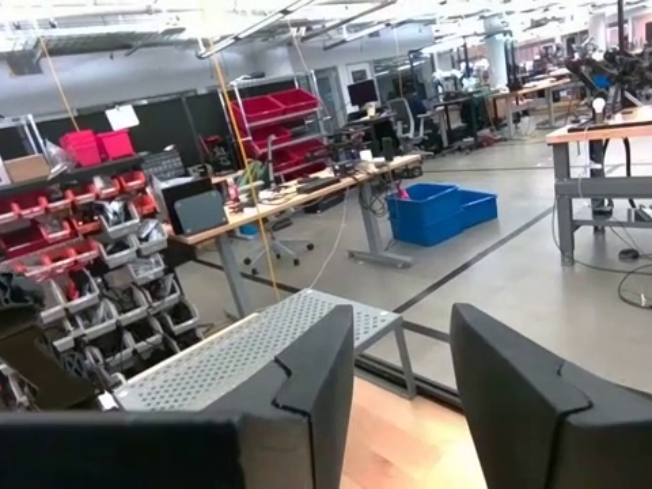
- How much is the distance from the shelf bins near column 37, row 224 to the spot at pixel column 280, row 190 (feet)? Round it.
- 4 feet.
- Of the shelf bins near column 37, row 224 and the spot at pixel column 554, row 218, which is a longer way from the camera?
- The spot at pixel column 554, row 218.
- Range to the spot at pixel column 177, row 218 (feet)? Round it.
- 8 feet.
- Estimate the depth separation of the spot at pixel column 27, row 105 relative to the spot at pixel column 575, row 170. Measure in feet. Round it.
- 6 feet.
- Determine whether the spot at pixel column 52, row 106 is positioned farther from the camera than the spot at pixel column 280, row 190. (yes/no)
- Yes.
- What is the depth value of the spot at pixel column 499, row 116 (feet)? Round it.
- 18 feet.
